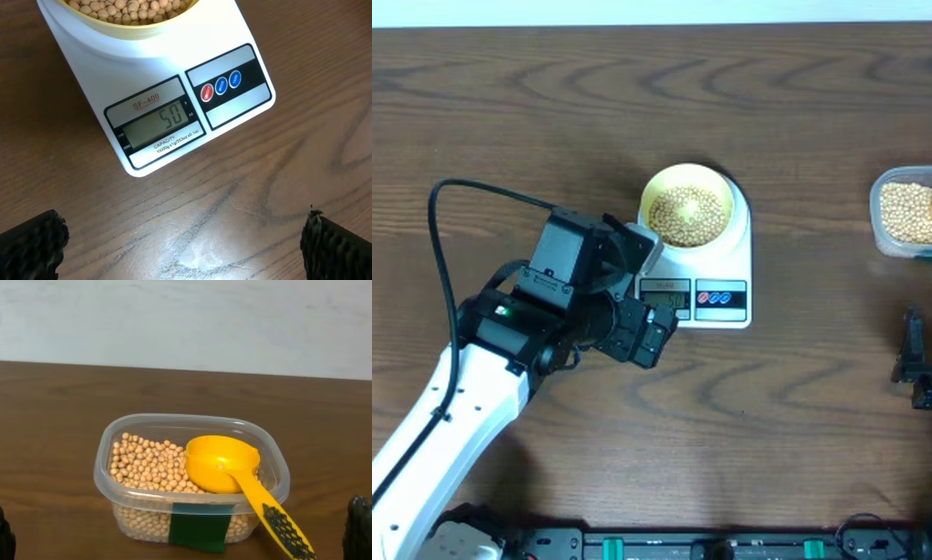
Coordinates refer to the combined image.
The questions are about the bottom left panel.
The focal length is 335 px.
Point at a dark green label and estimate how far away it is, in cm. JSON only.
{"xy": [200, 526], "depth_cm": 26.5}
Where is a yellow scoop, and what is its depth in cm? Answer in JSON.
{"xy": [221, 463], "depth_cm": 27.7}
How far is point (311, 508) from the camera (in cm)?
34.4
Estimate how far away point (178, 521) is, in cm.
26.0
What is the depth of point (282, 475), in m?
0.268
